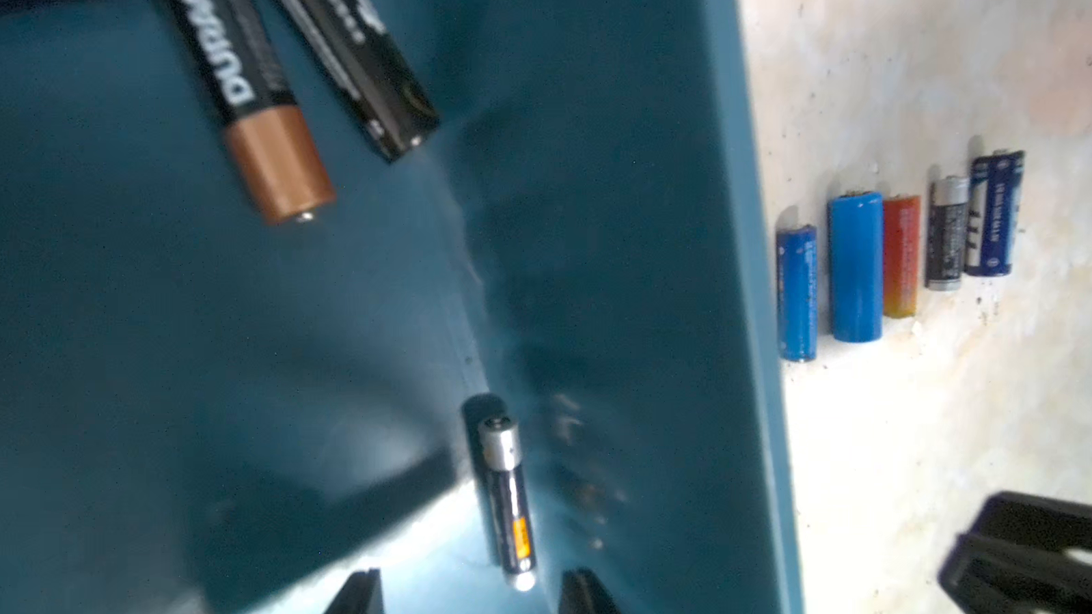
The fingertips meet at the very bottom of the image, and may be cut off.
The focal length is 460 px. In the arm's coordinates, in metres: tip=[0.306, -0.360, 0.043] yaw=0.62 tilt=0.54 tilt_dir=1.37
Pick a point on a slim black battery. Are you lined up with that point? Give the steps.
Slim black battery: pixel (508, 496)
Where the gripper would land: (446, 534)
Offset right in the picture ≈ 0.014 m
Offset up in the picture ≈ 0.010 m
Picture right, in the arm's axes = (cos(yaw), sin(yaw)) = (cos(0.62), sin(0.62)) = (0.814, 0.581)
Picture up, in the arm's axes = (-sin(yaw), cos(yaw)) = (-0.581, 0.814)
Move = offset right × picture right + offset up × picture up = 0.014 × (0.814, 0.581) + 0.010 × (-0.581, 0.814) = (0.006, 0.016) m
Target = tip + move = (0.306, -0.360) + (0.006, 0.016) = (0.312, -0.344) m
Length of the move = √(0.006² + 0.016²) = 0.017 m
Lined up (within 0.02 m)? 0.017 < 0.02, so yes
